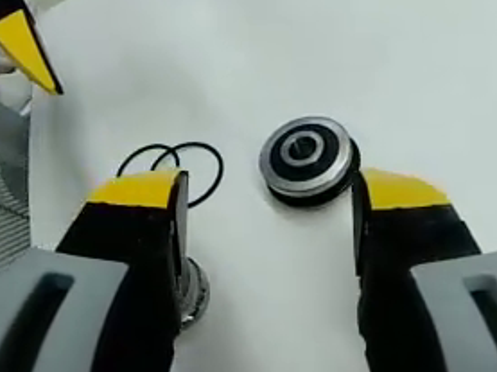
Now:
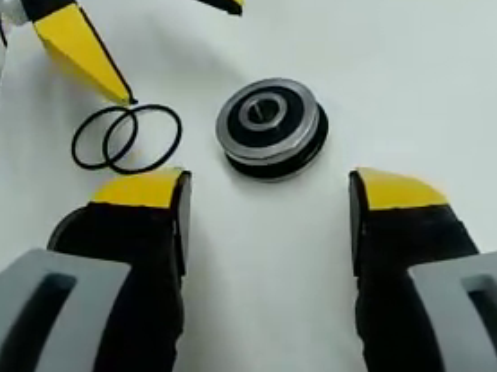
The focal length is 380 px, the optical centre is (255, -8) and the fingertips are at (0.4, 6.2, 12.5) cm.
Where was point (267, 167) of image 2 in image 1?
[307, 198]
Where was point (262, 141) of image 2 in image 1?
[303, 175]
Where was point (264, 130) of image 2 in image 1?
[304, 165]
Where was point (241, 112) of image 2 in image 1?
[282, 149]
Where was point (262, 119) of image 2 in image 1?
[302, 155]
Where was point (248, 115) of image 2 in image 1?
[289, 152]
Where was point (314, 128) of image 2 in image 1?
[349, 161]
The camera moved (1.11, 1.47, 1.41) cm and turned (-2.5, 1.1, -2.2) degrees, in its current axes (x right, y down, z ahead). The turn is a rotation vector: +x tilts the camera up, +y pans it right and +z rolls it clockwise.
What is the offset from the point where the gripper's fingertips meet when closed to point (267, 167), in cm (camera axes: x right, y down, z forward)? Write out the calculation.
Match in image 1: (307, 198)
Lens distortion: too large to triangulate
Depth ≈ 13.1 cm
Right of the camera ≈ 0.5 cm
Down from the camera ≈ 6.5 cm
Offset = (right, down, depth) - fingertips = (0.5, 6.5, 13.1) - (0.4, 6.2, 12.5) = (0.1, 0.3, 0.6) cm
Between the fingers? maybe
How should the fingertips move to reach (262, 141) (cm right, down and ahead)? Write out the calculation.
Match in image 1: (303, 175)
Lens distortion: too large to triangulate
Depth ≈ 13.3 cm
Right of the camera ≈ 0.3 cm
Down from the camera ≈ 5.5 cm
Offset = (right, down, depth) - fingertips = (0.3, 5.5, 13.3) - (0.4, 6.2, 12.5) = (-0.1, -0.7, 0.8) cm
Between the fingers? maybe
